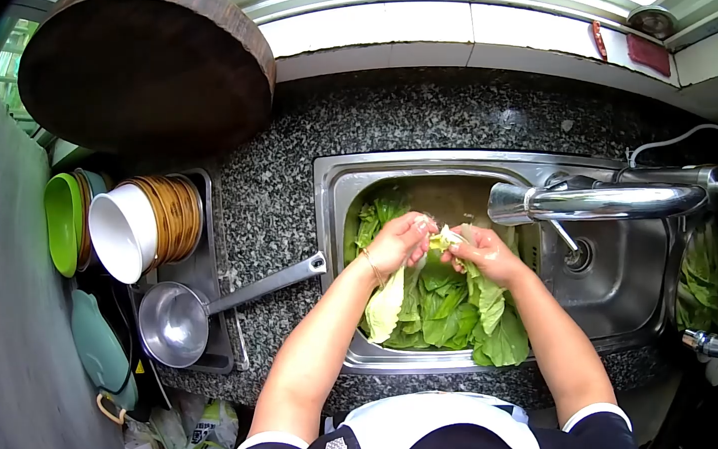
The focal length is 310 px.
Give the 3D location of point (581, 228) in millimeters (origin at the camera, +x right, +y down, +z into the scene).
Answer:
(592, -4, 680)

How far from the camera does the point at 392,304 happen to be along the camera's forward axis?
1.314 ft

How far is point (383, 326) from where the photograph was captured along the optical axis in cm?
39.6

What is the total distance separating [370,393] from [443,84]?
54.0cm

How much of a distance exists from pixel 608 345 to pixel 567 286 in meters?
0.188

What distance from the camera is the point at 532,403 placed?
446 mm

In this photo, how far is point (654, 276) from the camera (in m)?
0.418

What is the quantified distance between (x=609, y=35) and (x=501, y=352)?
1.702ft

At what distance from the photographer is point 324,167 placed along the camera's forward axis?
0.489 metres

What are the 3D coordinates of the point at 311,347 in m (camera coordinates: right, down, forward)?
(-0.062, 0.145, 0.350)

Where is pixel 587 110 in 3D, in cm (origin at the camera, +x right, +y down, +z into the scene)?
(37.1, -20.7, 39.2)

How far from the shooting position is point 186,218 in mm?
459

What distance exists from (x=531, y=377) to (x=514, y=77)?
0.511m

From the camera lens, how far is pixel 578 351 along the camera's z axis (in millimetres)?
289

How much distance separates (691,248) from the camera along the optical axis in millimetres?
316

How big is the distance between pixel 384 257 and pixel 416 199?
0.202 metres

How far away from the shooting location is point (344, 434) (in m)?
0.245

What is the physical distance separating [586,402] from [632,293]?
40.0 cm
